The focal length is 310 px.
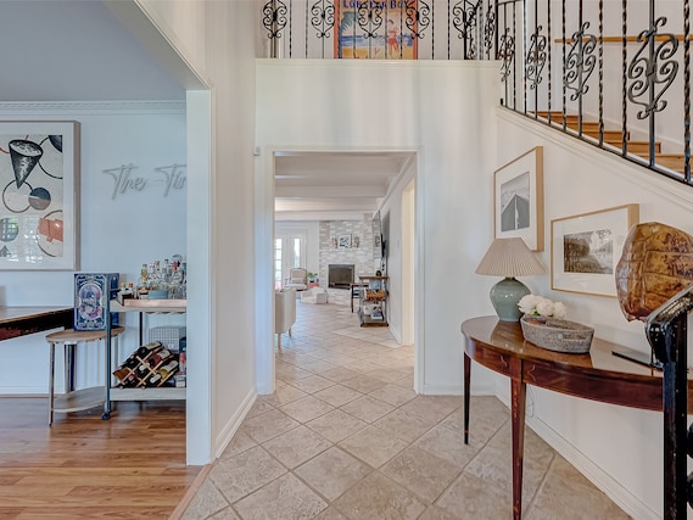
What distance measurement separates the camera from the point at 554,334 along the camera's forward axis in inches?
51.4

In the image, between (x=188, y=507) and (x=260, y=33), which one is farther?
(x=260, y=33)

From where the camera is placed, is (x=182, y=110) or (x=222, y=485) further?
(x=182, y=110)

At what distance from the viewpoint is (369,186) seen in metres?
5.52

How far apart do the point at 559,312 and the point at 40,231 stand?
3.86m

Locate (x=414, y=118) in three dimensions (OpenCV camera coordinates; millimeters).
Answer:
(597, -1235, 2674)

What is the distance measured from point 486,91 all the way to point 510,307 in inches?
75.9

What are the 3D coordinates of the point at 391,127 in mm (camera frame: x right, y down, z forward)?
(395, -1163, 2680)

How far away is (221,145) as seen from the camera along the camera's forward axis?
6.33 feet

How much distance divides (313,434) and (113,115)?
10.1 feet

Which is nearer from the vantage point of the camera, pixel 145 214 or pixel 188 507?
pixel 188 507

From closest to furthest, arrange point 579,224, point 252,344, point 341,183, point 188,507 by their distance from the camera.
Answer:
point 188,507
point 579,224
point 252,344
point 341,183

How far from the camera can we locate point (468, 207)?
2681 millimetres

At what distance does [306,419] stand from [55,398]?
6.49 feet

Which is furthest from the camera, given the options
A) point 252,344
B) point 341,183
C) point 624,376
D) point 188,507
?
point 341,183

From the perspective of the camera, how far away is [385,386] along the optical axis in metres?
2.83

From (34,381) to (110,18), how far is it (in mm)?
2906

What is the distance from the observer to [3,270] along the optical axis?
102 inches

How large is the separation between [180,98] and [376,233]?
208 inches

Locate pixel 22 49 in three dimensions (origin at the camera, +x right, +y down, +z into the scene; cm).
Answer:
(-205, -133, 193)

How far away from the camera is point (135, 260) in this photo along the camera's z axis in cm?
265

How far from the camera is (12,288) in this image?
2618 mm

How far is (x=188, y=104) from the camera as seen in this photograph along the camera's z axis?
1752mm
